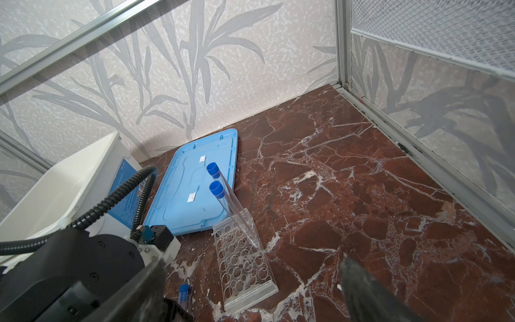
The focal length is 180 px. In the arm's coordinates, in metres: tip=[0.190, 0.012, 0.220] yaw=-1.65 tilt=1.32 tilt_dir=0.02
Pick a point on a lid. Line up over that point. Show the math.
Lid: at (186, 208)
Where the gripper would land: below the picture
Error right in the picture: about -0.252 m
Error up in the picture: about 0.230 m
Picture right, in the arm's axes = (cos(yaw), sin(yaw)) = (cos(-1.65), sin(-1.65)) = (-0.079, -0.997)
Picture up, in the arm's axes = (-sin(yaw), cos(yaw)) = (0.997, -0.079)
Move = error right * picture right + error up * picture up = -0.252 * (-0.079, -0.997) + 0.230 * (0.997, -0.079) = (0.249, 0.233) m
Target = tip + move = (0.190, 0.012) + (0.249, 0.233) = (0.439, 0.245) m
Length of the move = sqrt(0.249^2 + 0.233^2) = 0.341 m
Already lined up (within 0.02 m)? 0.341 >= 0.02, so no
